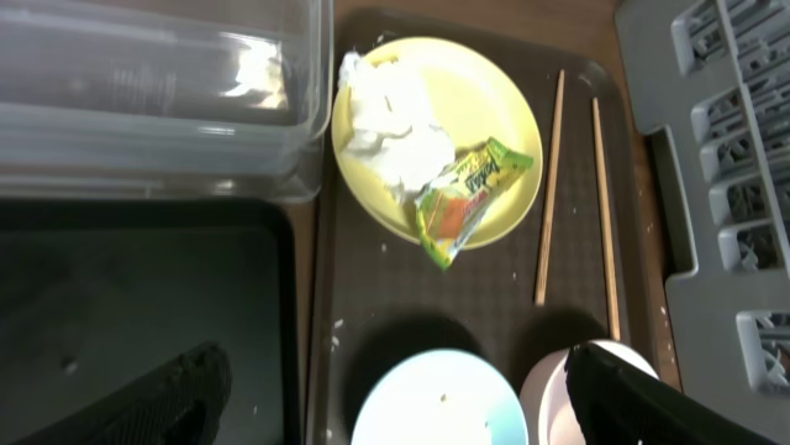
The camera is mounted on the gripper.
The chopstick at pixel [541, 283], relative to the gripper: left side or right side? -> That's right.
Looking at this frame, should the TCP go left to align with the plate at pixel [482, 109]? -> No.
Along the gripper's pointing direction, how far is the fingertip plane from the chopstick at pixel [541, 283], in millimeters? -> Around 215 mm forward.
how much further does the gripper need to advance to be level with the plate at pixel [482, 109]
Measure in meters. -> Still 0.299 m.
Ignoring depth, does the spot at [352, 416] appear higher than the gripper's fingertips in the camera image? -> No.
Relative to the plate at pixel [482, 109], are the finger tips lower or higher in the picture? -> In the picture, the finger tips appear lower than the plate at pixel [482, 109].
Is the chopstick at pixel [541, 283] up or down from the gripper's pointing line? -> Move the gripper down.
